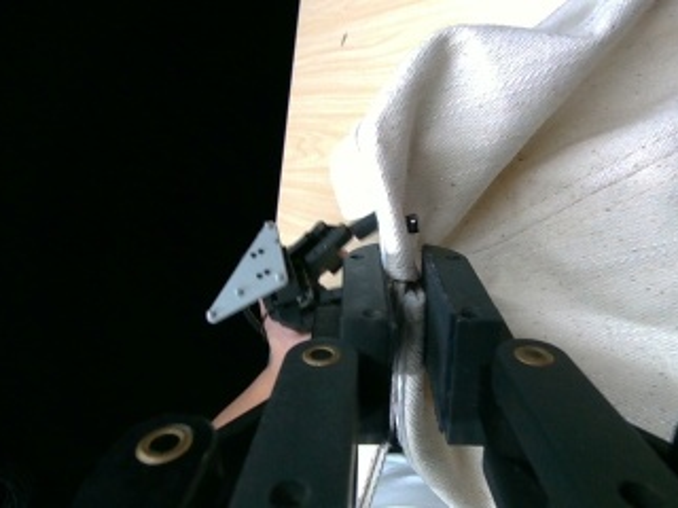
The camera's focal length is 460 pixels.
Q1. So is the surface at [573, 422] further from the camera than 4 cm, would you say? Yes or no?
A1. Yes.

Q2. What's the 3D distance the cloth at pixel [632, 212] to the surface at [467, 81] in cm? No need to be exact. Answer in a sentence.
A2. I get 9 cm.

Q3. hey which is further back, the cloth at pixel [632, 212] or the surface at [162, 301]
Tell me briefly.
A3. the surface at [162, 301]

